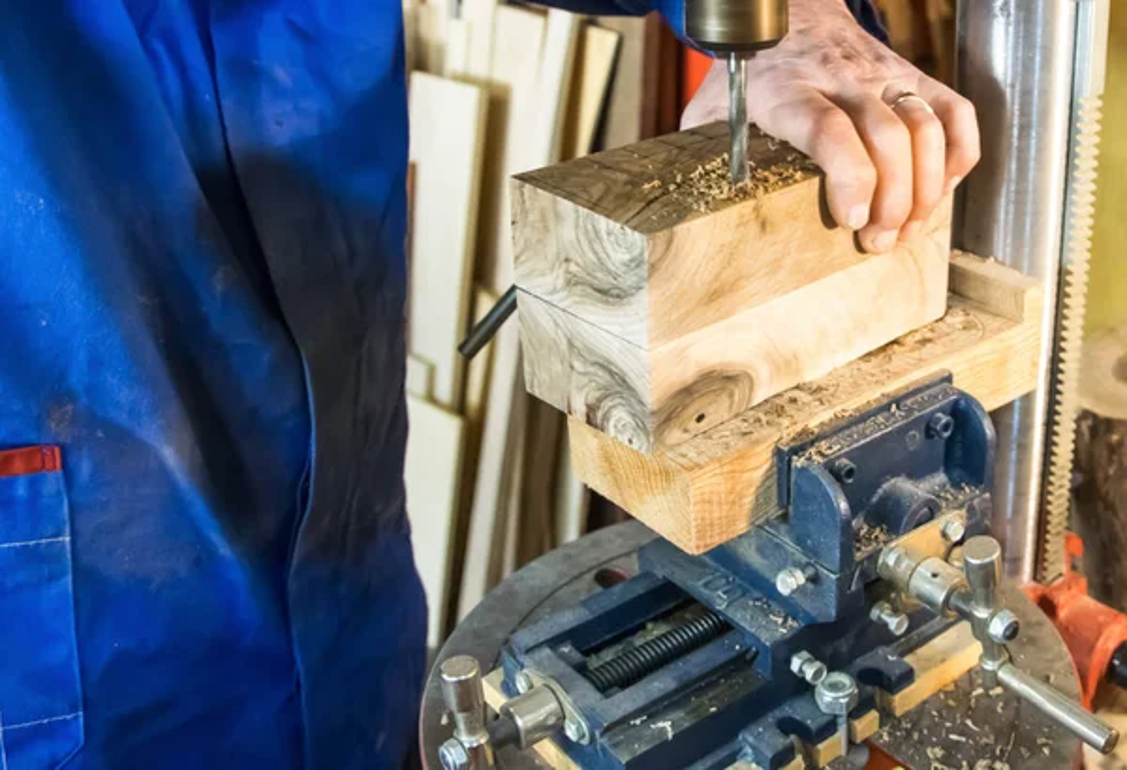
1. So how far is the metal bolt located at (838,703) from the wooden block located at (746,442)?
12.3 cm
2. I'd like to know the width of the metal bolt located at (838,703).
1.7 cm
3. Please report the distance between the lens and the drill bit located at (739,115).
76.1 cm
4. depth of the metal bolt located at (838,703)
80.3 cm
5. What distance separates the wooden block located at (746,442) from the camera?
78.2 cm
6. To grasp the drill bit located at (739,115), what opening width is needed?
0.7 cm
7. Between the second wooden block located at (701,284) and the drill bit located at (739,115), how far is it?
7.3 cm
